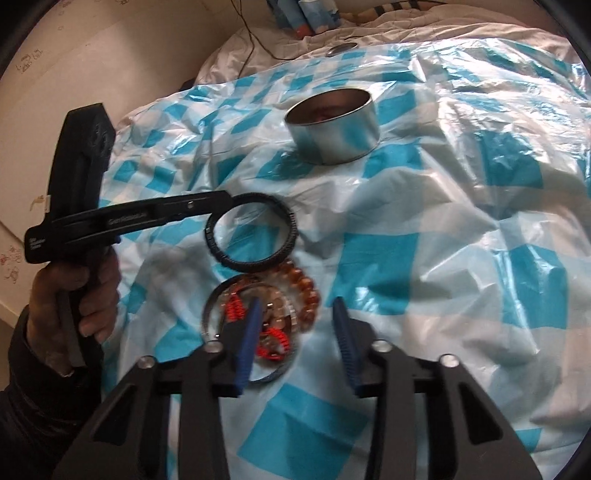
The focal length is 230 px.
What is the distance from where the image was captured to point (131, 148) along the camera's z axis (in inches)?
16.58

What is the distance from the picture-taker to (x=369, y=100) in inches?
7.14

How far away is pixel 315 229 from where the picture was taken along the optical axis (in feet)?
0.561

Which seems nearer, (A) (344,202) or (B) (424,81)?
(A) (344,202)

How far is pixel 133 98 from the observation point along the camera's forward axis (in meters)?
0.588

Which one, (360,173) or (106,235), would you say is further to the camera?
(360,173)

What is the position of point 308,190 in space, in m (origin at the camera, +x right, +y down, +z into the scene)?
(0.011, -0.042, 0.192)

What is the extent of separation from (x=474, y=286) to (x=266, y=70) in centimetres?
76.2

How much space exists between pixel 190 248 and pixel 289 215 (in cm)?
11.0

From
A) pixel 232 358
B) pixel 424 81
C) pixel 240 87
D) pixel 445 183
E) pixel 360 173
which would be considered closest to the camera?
pixel 232 358

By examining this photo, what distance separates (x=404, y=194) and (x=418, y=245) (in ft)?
0.132

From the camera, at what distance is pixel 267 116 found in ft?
1.026

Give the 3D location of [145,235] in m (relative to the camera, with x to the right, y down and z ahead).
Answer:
(-0.254, -0.010, 0.329)

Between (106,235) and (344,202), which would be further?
(344,202)

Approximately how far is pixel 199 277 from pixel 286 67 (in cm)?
64.1

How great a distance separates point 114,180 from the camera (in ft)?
1.234

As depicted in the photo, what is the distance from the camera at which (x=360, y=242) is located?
153 mm

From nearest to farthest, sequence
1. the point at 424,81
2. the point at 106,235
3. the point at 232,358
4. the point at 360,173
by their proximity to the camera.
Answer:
1. the point at 232,358
2. the point at 106,235
3. the point at 360,173
4. the point at 424,81

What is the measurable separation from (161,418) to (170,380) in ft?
0.051

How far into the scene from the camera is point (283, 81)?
18.35 inches

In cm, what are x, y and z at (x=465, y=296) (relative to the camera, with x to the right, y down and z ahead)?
(8.8, 2.8, 9.2)

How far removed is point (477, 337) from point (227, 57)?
91.8 centimetres

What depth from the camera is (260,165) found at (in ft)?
0.811
